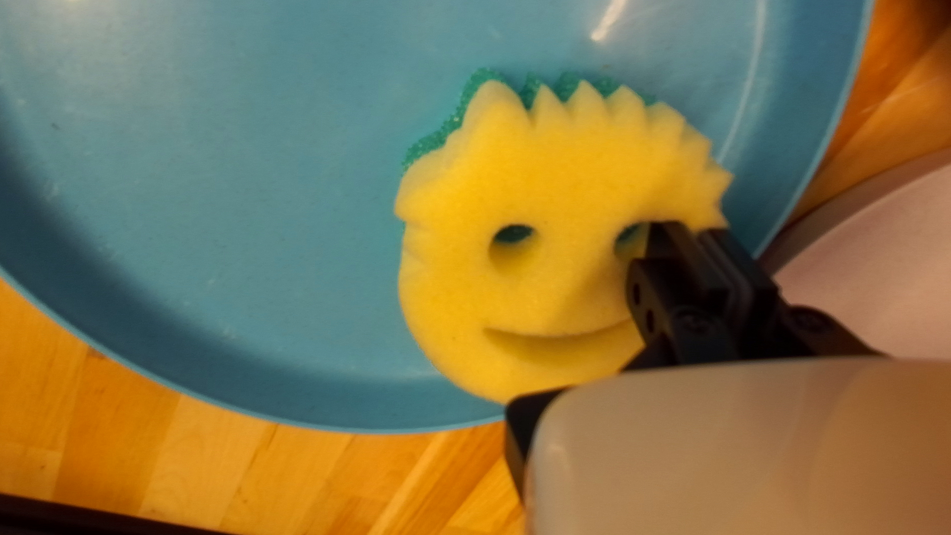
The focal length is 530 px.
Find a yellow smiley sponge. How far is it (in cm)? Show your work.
Pixel: (536, 183)
Edge pixels: (441, 371), (633, 91)
Apparent size = √((633 - 441)² + (371 - 91)²) = 340 px
Actual size ≈ 9.6 cm
Depth = focal length × actual size / apparent size = 530 × 9.6 / 340 = 15.0 cm
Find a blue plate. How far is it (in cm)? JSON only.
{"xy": [213, 119], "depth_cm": 15.3}
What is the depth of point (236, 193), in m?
0.165
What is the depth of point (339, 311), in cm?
19.2
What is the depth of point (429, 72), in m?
0.154
